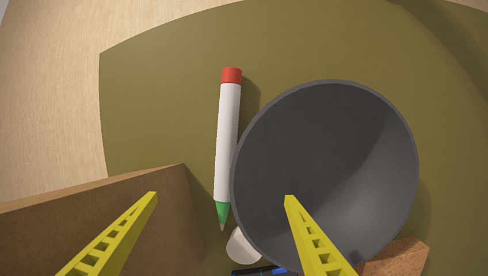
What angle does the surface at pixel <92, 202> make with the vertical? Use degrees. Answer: about 0 deg
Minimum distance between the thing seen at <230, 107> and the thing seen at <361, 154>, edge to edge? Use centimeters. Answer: about 2 centimeters
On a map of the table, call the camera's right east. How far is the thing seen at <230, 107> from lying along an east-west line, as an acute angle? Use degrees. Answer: about 86 deg
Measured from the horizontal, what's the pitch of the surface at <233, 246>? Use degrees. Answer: about 0 deg
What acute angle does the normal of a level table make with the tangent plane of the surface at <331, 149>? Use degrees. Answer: about 90 deg
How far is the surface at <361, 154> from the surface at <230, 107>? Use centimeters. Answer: about 12 centimeters
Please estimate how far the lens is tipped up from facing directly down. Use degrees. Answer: about 8 deg
